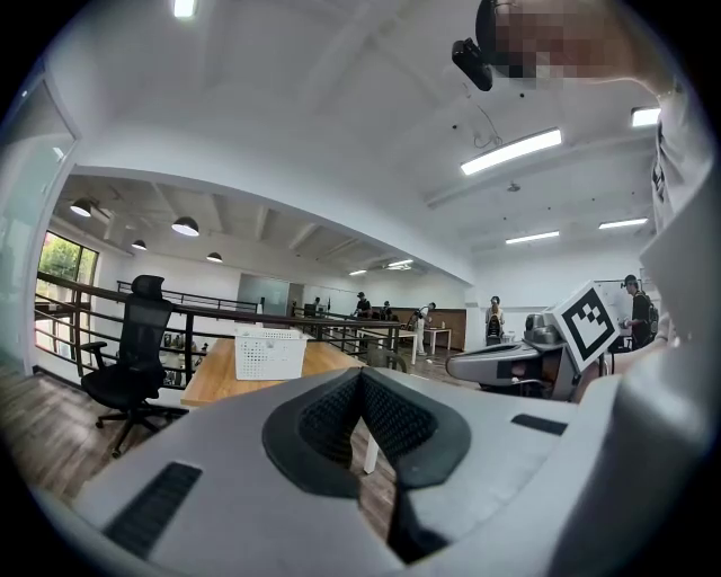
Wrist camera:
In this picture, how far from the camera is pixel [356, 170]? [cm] Looks like 229.6 cm.
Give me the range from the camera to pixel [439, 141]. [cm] Around 199.9 cm.
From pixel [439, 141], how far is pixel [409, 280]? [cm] Around 503.6 cm.
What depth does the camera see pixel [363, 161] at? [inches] The camera is 94.7 in from pixel [363, 161].
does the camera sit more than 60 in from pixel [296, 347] Nope
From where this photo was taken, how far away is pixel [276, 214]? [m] Approximately 4.755 m.
